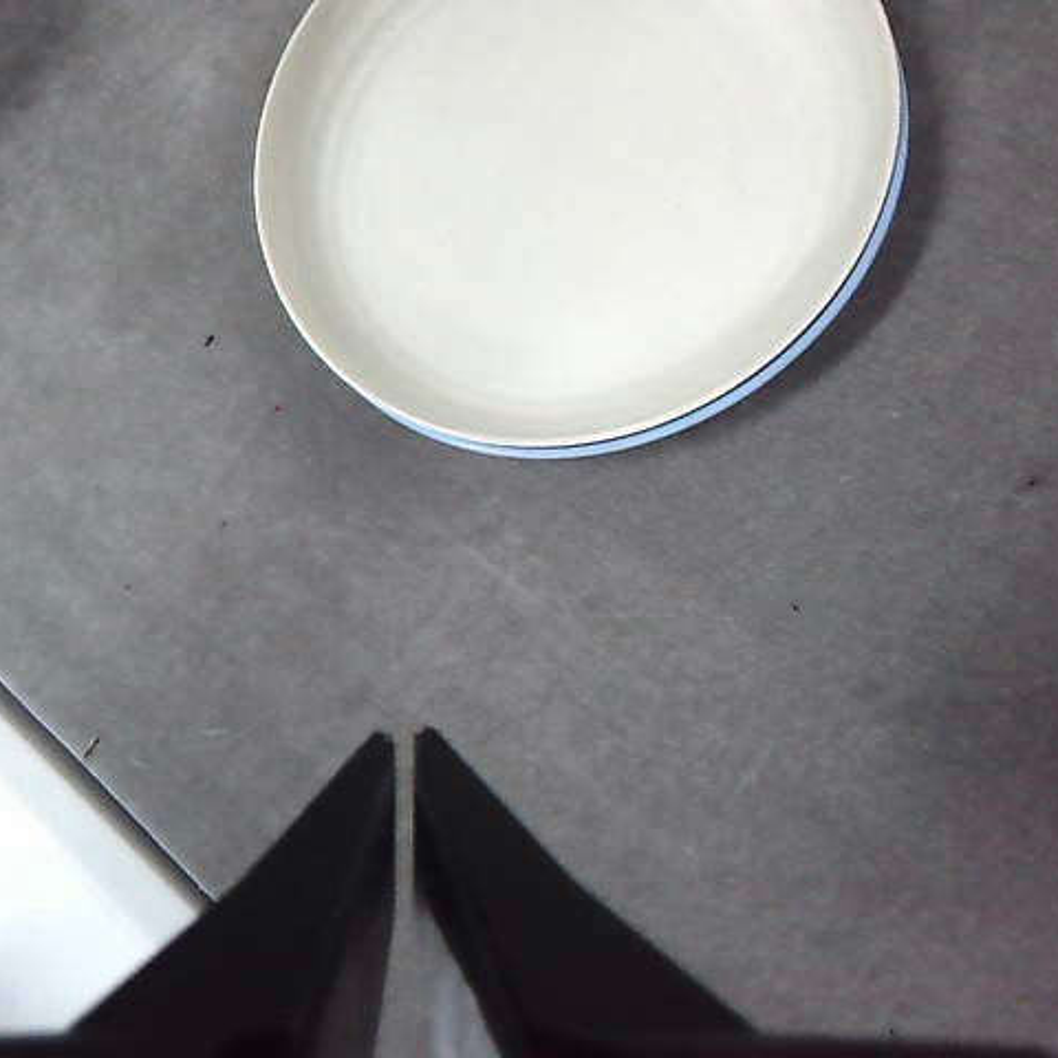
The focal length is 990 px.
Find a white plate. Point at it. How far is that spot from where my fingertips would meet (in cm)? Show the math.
Where the fingertips would meet: pixel (406, 764), depth: about 12.3 cm
White plate: pixel (554, 221), depth: about 33.9 cm
Forward = object depth - fingertip depth = 33.9 - 12.3 = 21.6 cm
Right of the fingertips: about 5.2 cm
Down from the fingertips: about -13.4 cm
Straight-line distance = sqrt(forward^2 + right^2 + down^2) = sqrt(21.6^2 + 5.2^2 + (-13.4)^2) = 25.9 cm
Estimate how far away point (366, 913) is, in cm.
9.3
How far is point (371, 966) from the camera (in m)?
0.100
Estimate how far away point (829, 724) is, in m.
0.284
